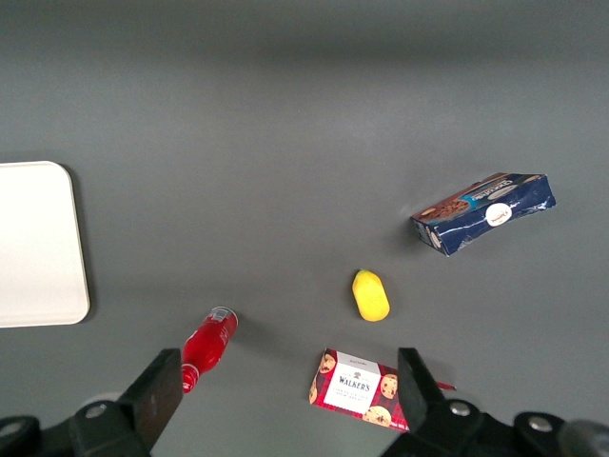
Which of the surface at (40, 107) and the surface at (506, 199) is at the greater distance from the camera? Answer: Between the surface at (506, 199) and the surface at (40, 107), the one that lies farther from the camera is the surface at (40, 107).
